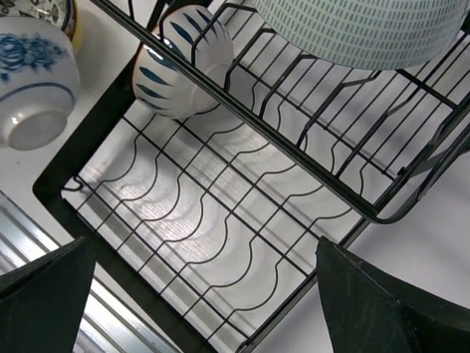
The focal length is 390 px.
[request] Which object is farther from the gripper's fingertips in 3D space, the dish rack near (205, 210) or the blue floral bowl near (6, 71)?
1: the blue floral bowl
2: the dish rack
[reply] 2
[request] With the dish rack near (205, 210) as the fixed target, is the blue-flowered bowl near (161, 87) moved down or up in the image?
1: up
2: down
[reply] 2
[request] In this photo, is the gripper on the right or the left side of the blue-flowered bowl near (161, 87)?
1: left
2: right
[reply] 2
